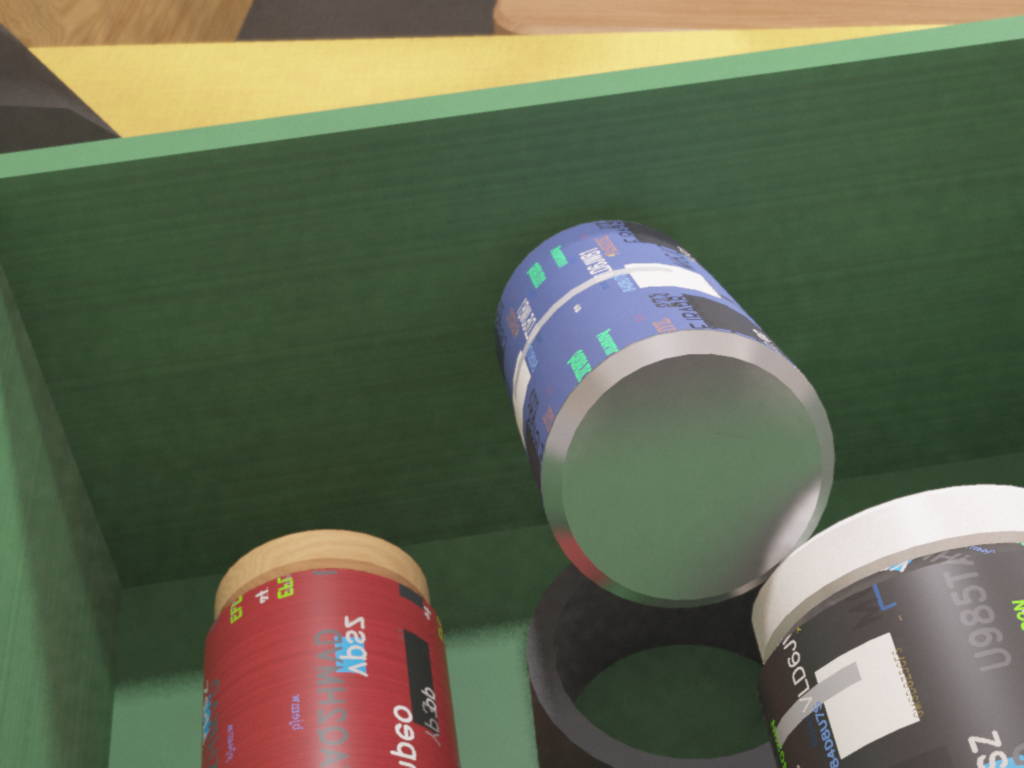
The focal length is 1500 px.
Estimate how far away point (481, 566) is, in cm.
51.0
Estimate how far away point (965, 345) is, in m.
0.494
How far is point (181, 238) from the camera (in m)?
0.425
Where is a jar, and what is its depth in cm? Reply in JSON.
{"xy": [326, 660], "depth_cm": 39.6}
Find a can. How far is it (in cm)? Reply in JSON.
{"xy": [658, 418], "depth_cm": 32.3}
